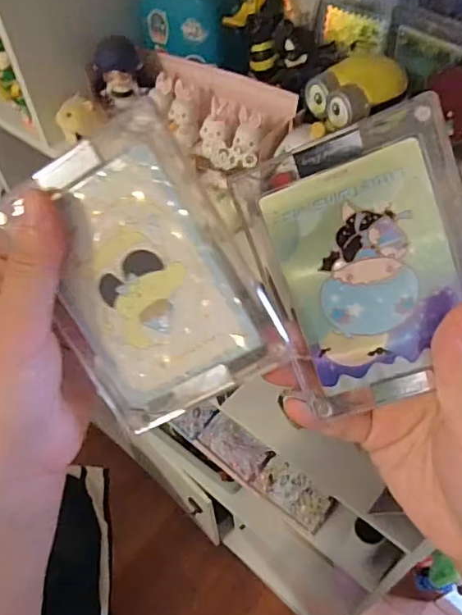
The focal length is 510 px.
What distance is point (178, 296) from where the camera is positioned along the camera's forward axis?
20.0cm

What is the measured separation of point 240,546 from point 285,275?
127.8 centimetres

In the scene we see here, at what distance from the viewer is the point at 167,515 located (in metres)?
1.475

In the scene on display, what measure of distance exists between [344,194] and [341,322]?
5.0cm

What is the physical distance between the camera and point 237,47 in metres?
0.500

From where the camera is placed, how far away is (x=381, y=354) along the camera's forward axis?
0.213 m

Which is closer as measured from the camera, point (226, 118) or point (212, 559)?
point (226, 118)

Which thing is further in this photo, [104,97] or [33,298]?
[104,97]

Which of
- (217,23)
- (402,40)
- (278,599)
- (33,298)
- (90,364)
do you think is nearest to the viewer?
(33,298)

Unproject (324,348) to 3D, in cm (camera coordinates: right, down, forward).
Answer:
(3.8, 1.8, 21.5)

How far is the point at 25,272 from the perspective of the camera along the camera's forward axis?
0.187 meters

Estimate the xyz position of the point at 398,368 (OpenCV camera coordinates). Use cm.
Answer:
(6.9, 2.6, 21.4)

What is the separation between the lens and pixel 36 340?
0.623 feet

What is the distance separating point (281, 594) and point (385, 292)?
130.6 centimetres

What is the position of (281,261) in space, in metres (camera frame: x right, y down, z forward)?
(0.020, -0.018, 0.210)

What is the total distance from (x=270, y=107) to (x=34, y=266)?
35.6cm

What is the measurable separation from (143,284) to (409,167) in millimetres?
109

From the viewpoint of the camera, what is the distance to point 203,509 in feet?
3.763

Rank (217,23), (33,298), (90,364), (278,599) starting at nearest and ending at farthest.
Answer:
(33,298)
(90,364)
(217,23)
(278,599)

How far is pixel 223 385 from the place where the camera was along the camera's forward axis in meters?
0.204

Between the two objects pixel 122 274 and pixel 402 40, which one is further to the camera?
pixel 402 40

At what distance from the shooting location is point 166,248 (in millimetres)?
195

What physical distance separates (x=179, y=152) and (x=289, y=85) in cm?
11.8
